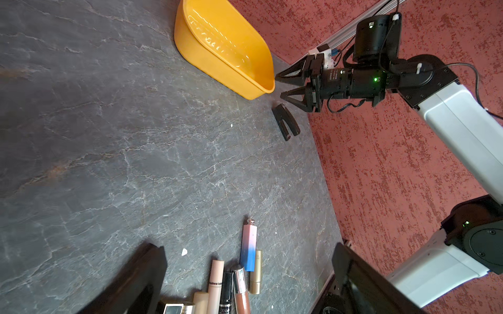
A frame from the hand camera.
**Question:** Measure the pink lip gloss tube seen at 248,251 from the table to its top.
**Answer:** 2.0 centimetres

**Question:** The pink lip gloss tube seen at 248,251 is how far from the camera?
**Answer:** 31.0 centimetres

